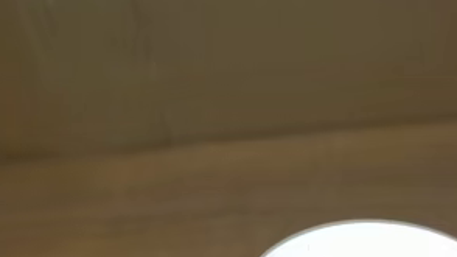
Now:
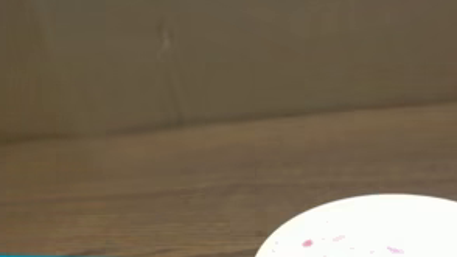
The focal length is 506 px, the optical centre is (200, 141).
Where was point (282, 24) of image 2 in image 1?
[265, 50]
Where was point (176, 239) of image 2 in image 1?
out of view
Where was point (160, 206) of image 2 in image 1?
[151, 231]
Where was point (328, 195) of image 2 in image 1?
[311, 219]
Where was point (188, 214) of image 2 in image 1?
[178, 239]
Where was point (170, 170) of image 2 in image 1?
[159, 193]
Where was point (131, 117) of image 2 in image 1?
[120, 138]
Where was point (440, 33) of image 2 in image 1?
[416, 58]
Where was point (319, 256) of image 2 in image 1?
out of view
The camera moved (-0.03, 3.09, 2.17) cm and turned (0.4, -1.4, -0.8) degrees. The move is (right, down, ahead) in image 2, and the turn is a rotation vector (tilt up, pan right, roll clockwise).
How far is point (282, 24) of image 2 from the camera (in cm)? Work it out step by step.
Match in image 1: (265, 50)
Lens distortion: small
With the camera's turn undone = (265, 50) rotated by (-0.4, 1.4, 0.8) degrees = (279, 54)
Parallax in y = 54 - 24 = 30 px
Pixels from centre = 54 - 141 = -87 px
Depth = (focal length * move down - pixels from centre * move ahead) / parallax = (506 * 3.09 - (-87) * 2.17) / 30 = (1563.54 - (-188.79)) / 30 = 1752.33 / 30 = 58.4 cm
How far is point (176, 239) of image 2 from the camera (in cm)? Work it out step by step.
Match in image 1: out of view, so can't triangulate
Estimated depth ≈ 44.1 cm
